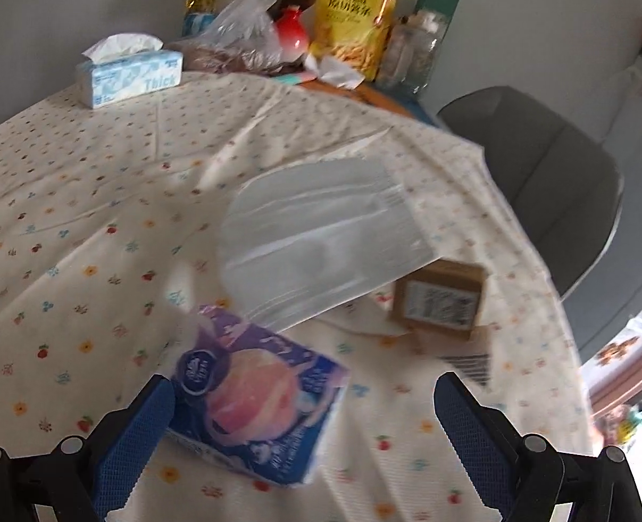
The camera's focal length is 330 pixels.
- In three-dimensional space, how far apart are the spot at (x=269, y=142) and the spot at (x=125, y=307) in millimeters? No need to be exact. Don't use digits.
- two hundred twenty-one millimetres
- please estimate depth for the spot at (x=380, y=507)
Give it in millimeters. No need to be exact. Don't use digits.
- one hundred five millimetres
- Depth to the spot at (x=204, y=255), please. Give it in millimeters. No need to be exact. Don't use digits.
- one hundred seventy millimetres
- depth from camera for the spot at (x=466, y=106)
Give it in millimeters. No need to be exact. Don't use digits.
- six hundred forty-three millimetres
